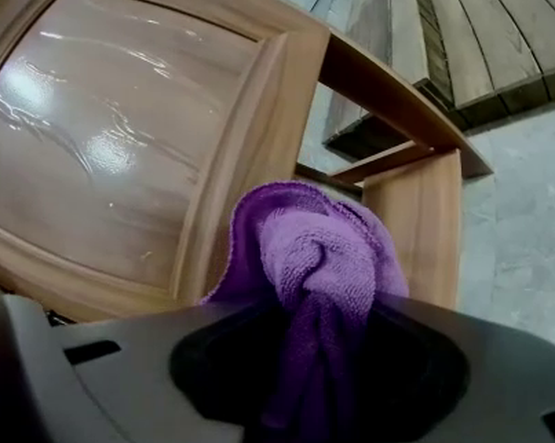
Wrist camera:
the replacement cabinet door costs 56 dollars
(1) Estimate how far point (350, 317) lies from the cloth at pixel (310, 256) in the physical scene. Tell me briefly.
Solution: Best guess: 1.1 inches.
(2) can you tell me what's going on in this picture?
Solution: a gripper is holding a bunched-up purple cloth next to some brown wooden furniture, with a grey floor and wooden slats behind it.
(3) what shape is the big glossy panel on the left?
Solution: roughly rectangular
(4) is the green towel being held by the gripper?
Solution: the towel is purple, not green
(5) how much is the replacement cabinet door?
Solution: 56 dollars
